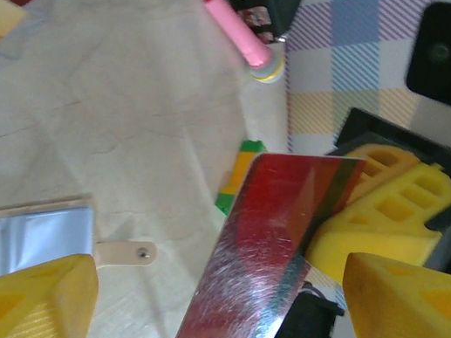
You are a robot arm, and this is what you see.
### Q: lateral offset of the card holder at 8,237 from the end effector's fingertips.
My estimate is 0.139 m left.

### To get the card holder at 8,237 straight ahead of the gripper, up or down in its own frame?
It's down in the gripper's frame.

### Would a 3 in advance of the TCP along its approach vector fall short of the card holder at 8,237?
yes

